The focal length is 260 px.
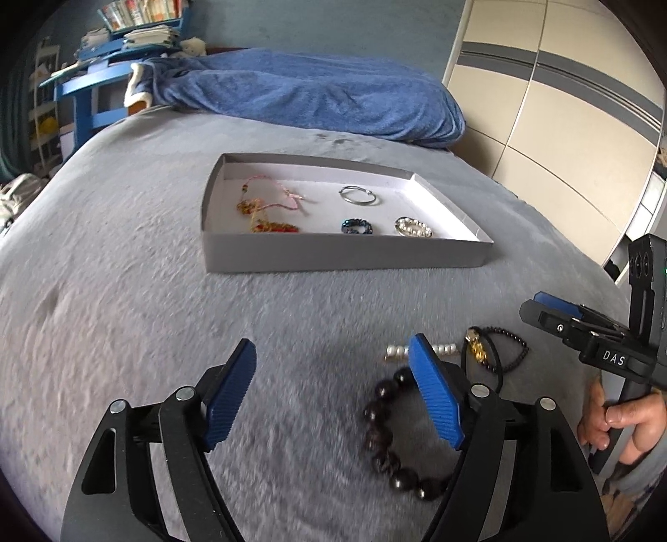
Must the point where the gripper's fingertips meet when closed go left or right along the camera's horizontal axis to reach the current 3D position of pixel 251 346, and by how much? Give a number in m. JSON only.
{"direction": "left", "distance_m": 0.036}

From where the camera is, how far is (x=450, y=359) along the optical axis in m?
0.162

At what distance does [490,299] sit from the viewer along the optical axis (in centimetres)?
22.9

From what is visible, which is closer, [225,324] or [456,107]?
[225,324]

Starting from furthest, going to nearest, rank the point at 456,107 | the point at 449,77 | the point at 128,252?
1. the point at 449,77
2. the point at 456,107
3. the point at 128,252

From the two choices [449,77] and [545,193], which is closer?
[545,193]

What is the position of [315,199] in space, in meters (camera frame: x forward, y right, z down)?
(0.298, -0.022, -0.090)

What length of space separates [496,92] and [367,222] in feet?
5.786

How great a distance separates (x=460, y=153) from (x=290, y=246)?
1.875 metres

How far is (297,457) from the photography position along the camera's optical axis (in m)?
0.099

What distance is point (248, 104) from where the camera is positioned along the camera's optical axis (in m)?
0.724

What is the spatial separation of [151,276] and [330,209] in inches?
7.86

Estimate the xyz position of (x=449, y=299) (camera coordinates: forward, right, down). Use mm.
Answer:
(214, 104, 21)

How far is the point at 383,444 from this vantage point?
0.342 feet

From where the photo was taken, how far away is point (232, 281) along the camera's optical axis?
0.175 metres

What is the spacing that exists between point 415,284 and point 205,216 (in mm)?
183

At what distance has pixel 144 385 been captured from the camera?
0.102 m

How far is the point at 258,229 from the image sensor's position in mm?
208

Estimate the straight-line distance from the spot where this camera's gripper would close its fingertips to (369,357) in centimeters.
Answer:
3.6

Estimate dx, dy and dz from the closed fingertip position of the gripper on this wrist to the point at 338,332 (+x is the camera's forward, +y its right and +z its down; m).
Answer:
(0.032, 0.003, 0.002)

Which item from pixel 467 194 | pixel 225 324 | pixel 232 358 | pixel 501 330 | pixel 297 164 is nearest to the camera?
pixel 232 358

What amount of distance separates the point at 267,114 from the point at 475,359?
0.924m

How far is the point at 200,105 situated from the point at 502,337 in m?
1.021

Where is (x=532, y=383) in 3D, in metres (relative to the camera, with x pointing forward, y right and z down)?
(0.154, 0.167, 0.091)

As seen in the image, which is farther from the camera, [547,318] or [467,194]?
[467,194]

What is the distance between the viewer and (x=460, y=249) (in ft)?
0.765

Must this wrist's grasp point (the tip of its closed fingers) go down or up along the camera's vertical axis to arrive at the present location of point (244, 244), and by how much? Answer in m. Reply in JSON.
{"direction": "up", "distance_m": 0.056}
